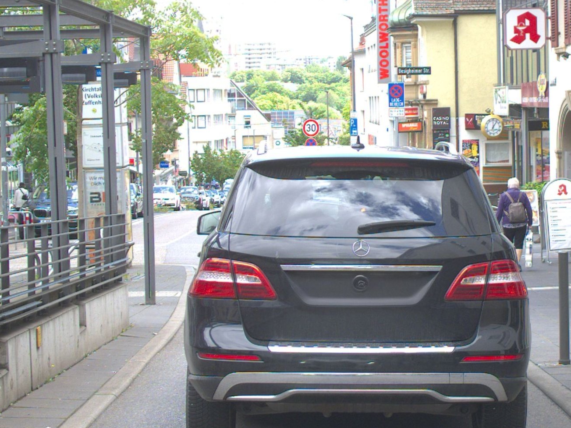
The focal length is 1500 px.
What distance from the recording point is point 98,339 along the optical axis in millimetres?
12799

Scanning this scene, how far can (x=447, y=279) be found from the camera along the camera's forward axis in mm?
7723

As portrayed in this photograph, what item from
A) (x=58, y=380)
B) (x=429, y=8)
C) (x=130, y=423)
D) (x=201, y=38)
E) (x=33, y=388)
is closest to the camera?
(x=130, y=423)

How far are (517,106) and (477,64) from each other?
786 centimetres

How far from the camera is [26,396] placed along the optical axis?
10055 mm

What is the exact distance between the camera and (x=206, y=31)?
2133 cm

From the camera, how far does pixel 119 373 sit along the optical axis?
12.0 meters

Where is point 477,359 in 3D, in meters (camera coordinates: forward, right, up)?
(7.60, 0.97, -0.73)

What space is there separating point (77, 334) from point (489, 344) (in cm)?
508

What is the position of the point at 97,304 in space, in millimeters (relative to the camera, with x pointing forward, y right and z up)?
(13144, -1634, -780)

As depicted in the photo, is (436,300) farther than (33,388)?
No

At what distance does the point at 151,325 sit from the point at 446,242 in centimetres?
864

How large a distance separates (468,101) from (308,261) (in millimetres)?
48708

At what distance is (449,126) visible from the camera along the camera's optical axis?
55608 millimetres

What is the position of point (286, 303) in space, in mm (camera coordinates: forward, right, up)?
(7743, 5, -458)

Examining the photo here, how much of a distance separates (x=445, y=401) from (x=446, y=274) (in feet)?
2.11

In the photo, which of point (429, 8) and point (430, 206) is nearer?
point (430, 206)

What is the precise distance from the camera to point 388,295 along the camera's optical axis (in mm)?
7721

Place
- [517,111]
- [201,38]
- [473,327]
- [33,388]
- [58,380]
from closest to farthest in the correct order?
[473,327] → [33,388] → [58,380] → [201,38] → [517,111]

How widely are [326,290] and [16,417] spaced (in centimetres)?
286

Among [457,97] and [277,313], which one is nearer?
[277,313]

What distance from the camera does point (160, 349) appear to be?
13890mm

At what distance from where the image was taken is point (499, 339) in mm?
7702
